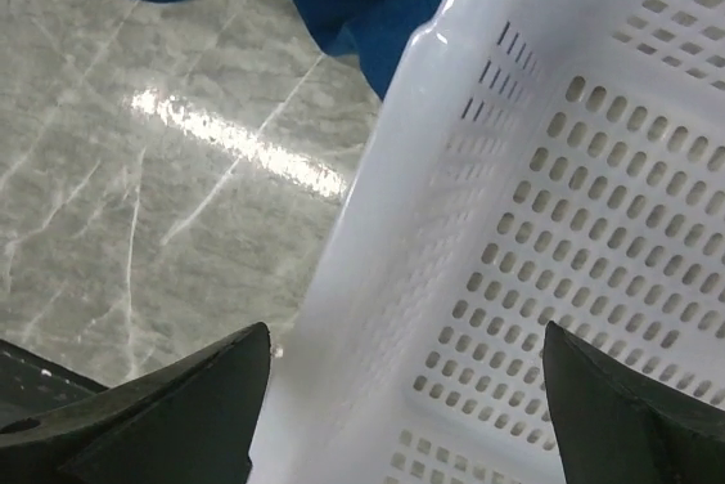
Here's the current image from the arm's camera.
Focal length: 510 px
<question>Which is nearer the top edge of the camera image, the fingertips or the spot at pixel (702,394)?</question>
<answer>the fingertips</answer>
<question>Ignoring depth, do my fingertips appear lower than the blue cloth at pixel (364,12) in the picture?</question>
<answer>yes</answer>
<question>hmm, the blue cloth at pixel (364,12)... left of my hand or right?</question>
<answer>left</answer>
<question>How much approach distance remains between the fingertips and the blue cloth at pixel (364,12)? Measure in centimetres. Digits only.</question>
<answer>12.1</answer>
